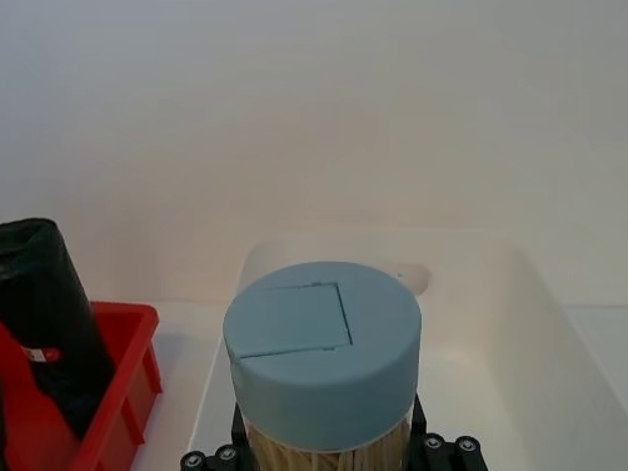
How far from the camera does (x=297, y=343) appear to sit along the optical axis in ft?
0.339

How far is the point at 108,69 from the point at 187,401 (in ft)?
0.851

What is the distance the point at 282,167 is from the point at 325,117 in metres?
0.056

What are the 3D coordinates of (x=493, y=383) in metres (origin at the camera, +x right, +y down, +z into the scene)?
(0.135, 0.112, 0.364)

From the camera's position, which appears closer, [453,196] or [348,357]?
[348,357]

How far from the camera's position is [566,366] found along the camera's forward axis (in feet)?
0.885

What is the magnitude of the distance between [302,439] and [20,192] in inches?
16.87

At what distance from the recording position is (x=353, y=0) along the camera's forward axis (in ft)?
1.099

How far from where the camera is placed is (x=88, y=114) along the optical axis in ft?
1.285

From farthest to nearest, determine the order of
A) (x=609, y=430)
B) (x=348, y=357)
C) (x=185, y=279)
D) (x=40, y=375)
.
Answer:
(x=185, y=279) → (x=40, y=375) → (x=609, y=430) → (x=348, y=357)

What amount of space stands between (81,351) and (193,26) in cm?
23.2

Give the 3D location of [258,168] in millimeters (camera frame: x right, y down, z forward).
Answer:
(-46, -55, 408)

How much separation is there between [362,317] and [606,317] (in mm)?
436

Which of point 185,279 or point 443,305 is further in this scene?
point 185,279

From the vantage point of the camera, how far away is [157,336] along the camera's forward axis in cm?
45.0

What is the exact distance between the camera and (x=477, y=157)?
15.35 inches

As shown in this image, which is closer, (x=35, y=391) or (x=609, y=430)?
(x=609, y=430)

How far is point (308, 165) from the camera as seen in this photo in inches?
15.93

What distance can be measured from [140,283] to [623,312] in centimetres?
46.6

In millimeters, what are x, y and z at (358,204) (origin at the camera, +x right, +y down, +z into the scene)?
(38, -26, 421)

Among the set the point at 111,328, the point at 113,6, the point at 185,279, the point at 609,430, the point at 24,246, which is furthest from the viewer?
the point at 185,279

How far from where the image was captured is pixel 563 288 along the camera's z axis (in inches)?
18.03

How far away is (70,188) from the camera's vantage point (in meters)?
0.431
